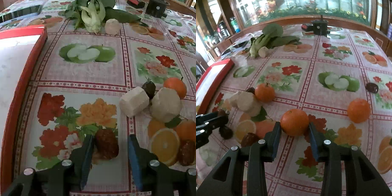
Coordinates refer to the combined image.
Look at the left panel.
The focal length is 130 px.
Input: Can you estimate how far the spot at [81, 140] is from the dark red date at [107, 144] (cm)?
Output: 3.3
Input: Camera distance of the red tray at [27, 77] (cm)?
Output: 14.1
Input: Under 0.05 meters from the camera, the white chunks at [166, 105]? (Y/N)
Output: N.
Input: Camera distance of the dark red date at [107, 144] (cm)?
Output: 10.4
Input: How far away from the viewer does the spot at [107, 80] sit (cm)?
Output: 16.7
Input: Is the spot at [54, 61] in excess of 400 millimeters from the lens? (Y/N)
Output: N.
